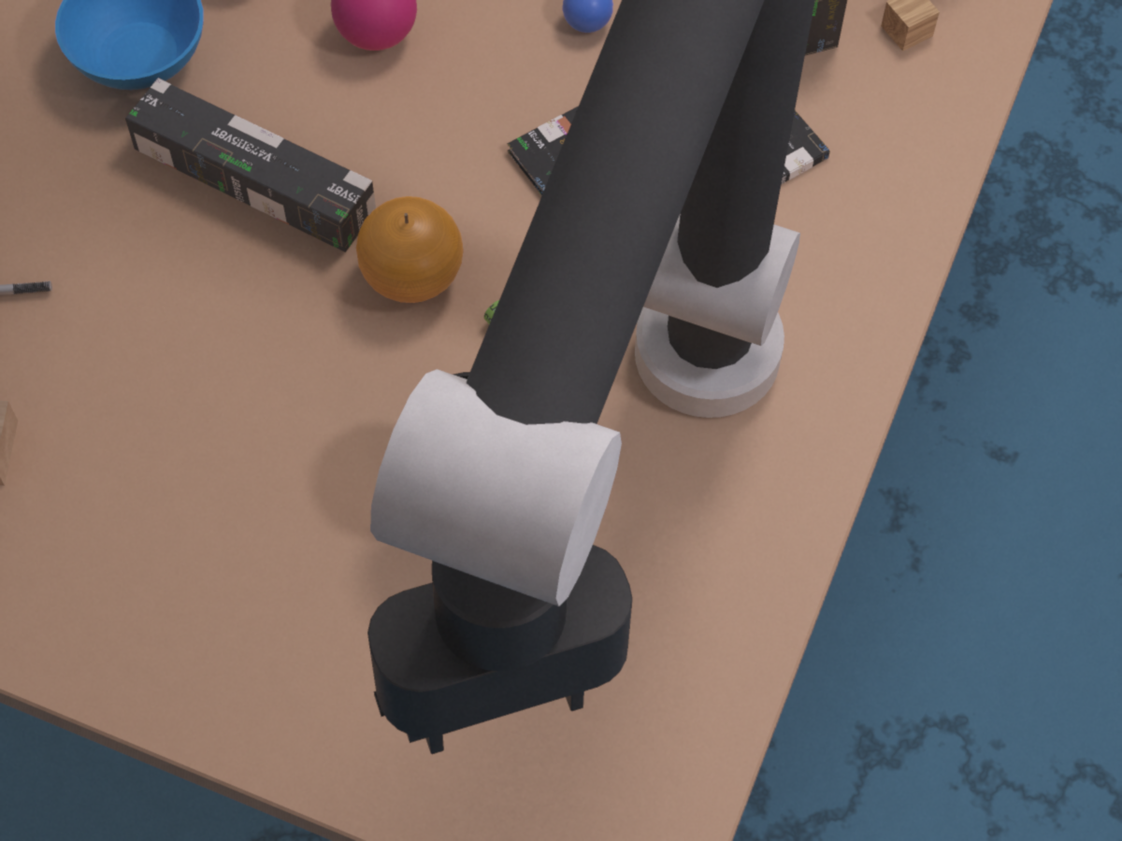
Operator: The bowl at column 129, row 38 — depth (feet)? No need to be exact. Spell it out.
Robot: Five feet
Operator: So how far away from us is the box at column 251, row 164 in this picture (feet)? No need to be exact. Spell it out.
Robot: Five feet
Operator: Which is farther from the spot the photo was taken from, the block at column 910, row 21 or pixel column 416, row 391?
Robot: The block at column 910, row 21
